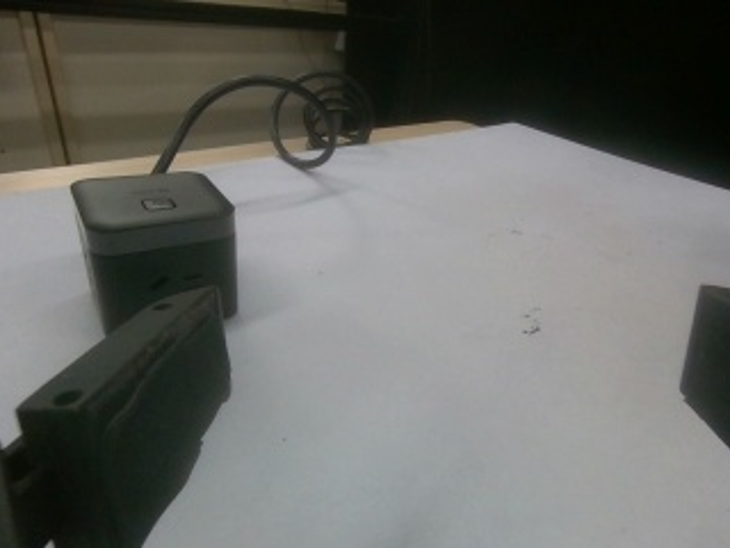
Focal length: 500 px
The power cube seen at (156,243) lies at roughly 21 centimeters from the camera.
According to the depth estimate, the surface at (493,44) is 120 centimeters from the camera.
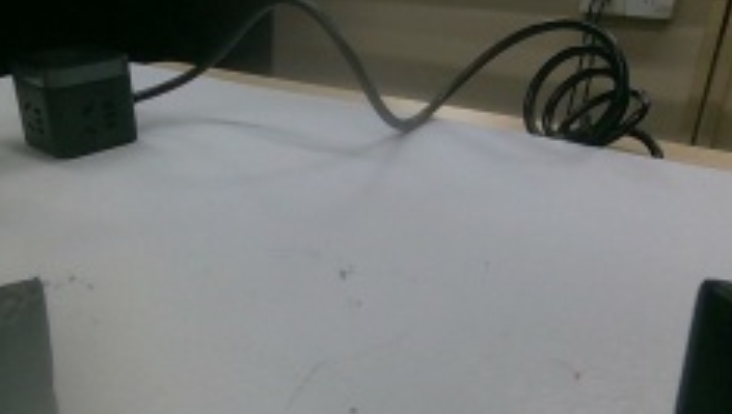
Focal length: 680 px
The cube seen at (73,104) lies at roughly 40 centimeters from the camera.
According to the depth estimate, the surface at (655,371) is 23 centimeters from the camera.
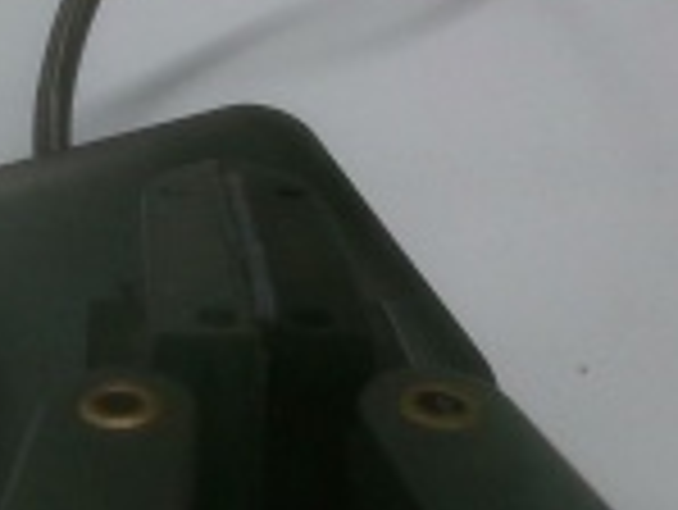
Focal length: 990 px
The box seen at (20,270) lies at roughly 12 centimeters from the camera.
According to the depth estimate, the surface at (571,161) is 24 centimeters from the camera.
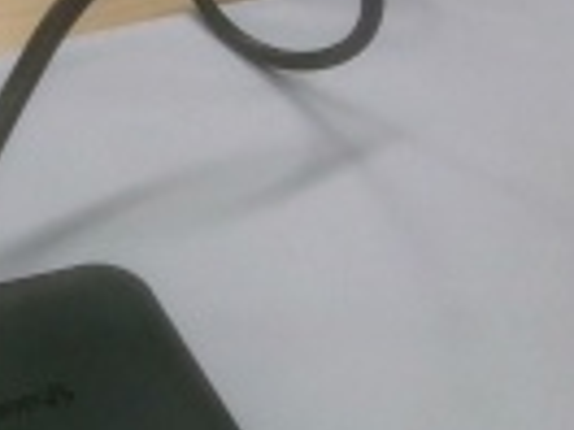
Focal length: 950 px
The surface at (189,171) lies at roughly 29 centimeters from the camera.
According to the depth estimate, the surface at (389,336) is 26 centimeters from the camera.
